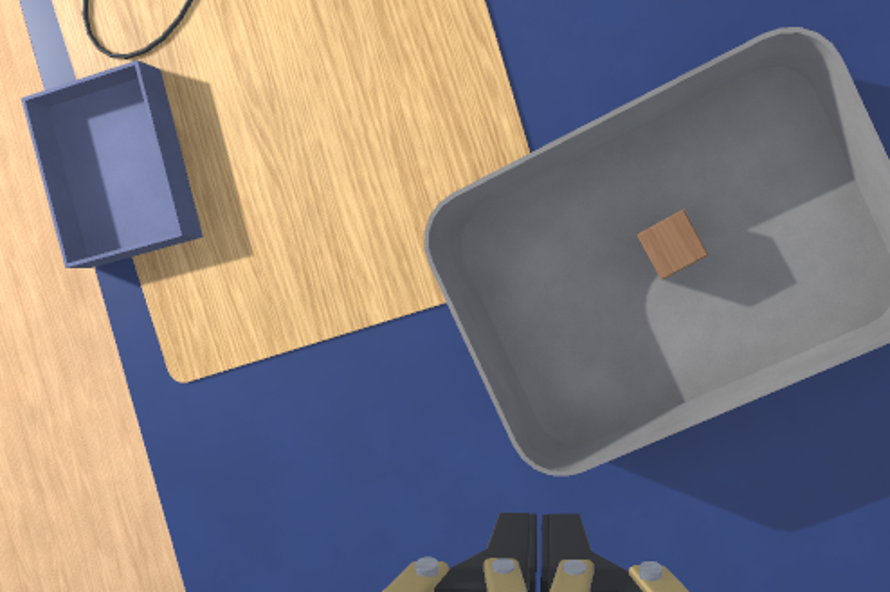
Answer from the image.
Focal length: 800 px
the cube near x=672, y=245 vs the tray near x=112, y=166 closer to fingers = the cube
the bin near x=726, y=319 distance from fingertips = 11.3 in
in-hand camera vertical offset from the tool axis to point x=299, y=74 = 4.2 in up
point x=299, y=74 horizontal side vs hand = left
TCP approach offset of point x=431, y=522 = 10.7 in
point x=671, y=292 L-R distance from jaws = 2.8 in to the right
TCP to point x=671, y=292 along tool axis = 10.9 in
